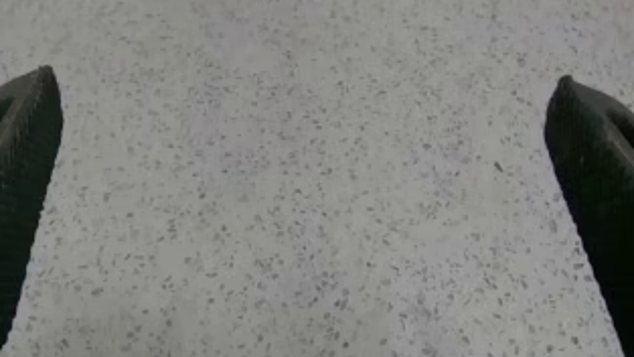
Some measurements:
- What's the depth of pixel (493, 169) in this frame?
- 36.6 cm
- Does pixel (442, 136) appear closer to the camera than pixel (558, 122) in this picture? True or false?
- false
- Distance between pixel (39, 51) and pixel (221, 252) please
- 20.2 cm
